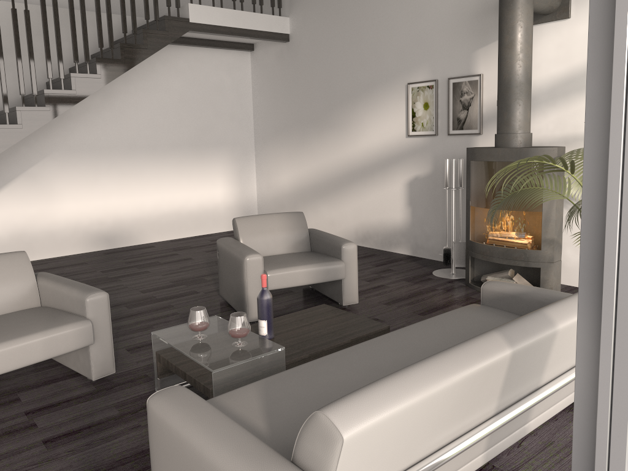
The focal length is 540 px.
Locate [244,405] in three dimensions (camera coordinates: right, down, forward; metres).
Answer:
(-0.25, 0.69, 1.96)

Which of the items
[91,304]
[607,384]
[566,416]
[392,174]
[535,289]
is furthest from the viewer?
[392,174]

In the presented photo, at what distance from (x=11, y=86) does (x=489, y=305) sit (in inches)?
231

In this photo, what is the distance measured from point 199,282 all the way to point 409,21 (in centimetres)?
353

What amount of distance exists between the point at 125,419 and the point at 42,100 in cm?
412

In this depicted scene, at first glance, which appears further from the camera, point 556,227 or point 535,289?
point 556,227

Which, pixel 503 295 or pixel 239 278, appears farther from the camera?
pixel 239 278

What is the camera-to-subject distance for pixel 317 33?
701cm

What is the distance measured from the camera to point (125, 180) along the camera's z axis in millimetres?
7195

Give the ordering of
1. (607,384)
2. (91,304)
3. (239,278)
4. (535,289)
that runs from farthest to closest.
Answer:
1. (239,278)
2. (91,304)
3. (535,289)
4. (607,384)

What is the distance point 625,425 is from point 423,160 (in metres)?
4.74

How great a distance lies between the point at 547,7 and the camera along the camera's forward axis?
14.8ft

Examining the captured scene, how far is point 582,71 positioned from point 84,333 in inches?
167

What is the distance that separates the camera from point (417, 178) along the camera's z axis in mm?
6003

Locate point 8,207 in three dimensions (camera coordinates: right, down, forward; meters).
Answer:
(-3.57, -0.08, 6.35)

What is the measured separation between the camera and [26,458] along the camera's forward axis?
2407mm

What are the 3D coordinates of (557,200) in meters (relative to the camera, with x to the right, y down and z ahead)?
(1.90, -0.11, 4.24)

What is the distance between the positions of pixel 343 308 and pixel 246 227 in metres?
1.06

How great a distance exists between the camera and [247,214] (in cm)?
846

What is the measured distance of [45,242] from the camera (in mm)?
6637

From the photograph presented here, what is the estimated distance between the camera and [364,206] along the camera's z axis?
670 cm

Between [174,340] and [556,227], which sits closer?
[174,340]

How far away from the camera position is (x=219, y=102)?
7983 millimetres
